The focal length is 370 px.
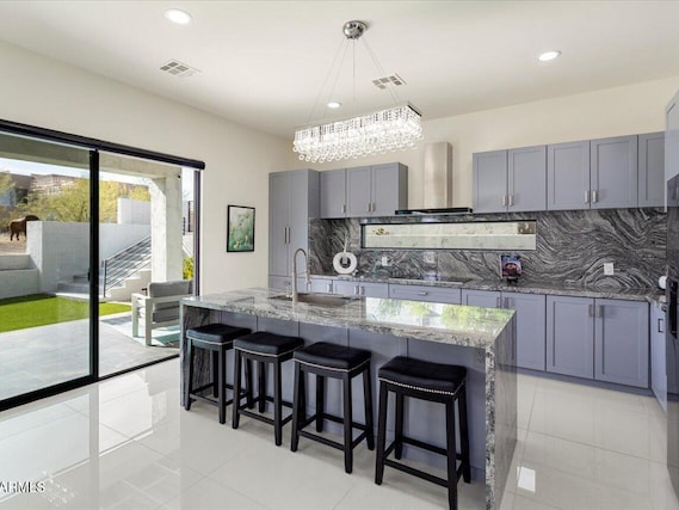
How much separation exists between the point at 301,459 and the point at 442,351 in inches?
45.4

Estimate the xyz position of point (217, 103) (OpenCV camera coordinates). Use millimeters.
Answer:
(-1452, -1808, 4379)

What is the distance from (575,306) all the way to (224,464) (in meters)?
3.40

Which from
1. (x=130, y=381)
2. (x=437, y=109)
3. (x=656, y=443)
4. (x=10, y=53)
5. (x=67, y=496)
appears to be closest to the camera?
(x=67, y=496)

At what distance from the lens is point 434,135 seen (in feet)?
16.2

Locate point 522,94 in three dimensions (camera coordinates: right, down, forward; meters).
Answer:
(2.04, -1.78, 4.07)

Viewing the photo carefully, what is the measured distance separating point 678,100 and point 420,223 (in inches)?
118

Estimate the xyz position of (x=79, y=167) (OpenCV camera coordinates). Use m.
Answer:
(-2.52, -0.85, 3.57)

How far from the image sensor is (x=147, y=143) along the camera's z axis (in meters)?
4.02

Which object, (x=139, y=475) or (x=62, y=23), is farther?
(x=62, y=23)

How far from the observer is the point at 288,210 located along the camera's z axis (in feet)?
18.0

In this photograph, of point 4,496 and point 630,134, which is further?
point 630,134

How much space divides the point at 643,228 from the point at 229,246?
4.80 m

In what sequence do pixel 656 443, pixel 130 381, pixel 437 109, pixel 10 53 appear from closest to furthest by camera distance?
pixel 656 443 < pixel 10 53 < pixel 130 381 < pixel 437 109

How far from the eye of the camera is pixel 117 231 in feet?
15.3

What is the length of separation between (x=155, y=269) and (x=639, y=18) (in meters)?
6.34

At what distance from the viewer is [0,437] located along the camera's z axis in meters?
2.63

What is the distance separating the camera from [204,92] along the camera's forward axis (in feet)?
13.3

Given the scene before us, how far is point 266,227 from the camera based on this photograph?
565 centimetres

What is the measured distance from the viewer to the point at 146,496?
2.04 meters

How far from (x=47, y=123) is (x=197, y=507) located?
3.36 meters

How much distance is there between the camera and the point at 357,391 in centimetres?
258

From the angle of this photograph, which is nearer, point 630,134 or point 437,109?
point 630,134
